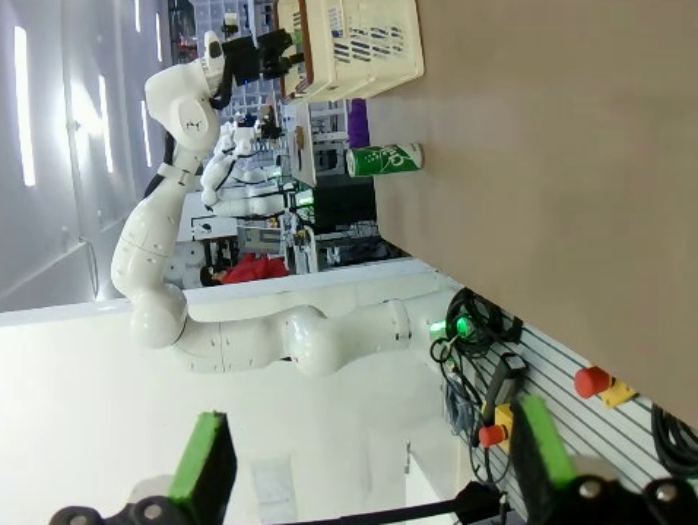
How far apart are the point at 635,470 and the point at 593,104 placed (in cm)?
49.0

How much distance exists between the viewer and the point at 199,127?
3.158 feet

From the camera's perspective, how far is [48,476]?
1.963 meters

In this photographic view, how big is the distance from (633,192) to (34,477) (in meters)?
2.489

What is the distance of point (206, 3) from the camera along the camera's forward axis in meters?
6.891

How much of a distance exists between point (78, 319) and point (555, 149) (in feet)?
6.206

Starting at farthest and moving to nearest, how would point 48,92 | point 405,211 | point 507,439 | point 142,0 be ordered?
point 142,0
point 48,92
point 405,211
point 507,439

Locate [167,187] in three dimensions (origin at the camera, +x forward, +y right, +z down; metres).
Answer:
(1.031, -0.372, -0.152)

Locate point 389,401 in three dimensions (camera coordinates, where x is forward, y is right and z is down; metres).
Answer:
(2.276, 0.179, 0.613)

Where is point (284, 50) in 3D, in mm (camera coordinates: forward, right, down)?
(998, -129, -425)

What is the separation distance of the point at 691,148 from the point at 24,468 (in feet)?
8.397

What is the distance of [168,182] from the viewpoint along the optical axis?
103.0cm

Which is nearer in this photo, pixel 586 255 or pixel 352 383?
pixel 586 255

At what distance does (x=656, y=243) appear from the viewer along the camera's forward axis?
16.45 inches

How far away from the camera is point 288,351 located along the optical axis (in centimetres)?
109.9

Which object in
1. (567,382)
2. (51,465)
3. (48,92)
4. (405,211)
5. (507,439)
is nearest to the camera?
(567,382)

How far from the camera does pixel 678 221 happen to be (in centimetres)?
38.7

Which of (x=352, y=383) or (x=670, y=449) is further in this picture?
(x=352, y=383)

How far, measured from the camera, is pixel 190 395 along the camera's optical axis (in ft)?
6.642

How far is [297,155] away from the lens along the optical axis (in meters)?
3.681

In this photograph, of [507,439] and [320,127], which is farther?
[320,127]

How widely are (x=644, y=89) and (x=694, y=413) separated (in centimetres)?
28.6

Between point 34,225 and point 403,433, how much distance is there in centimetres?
253.0
